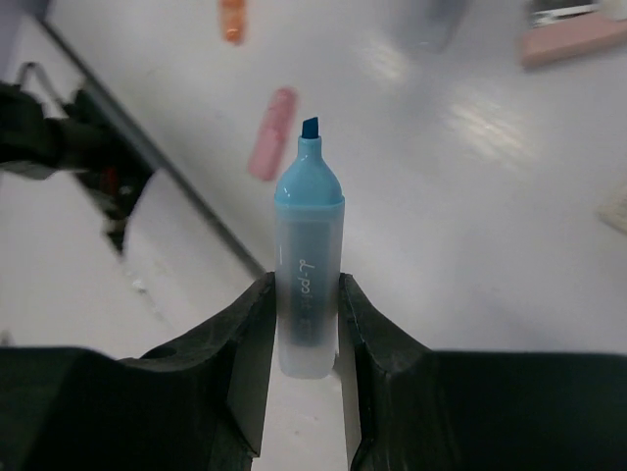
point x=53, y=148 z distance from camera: 41.0 centimeters
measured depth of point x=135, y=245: 48.8 centimeters
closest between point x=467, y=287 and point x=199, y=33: Point x=467, y=287
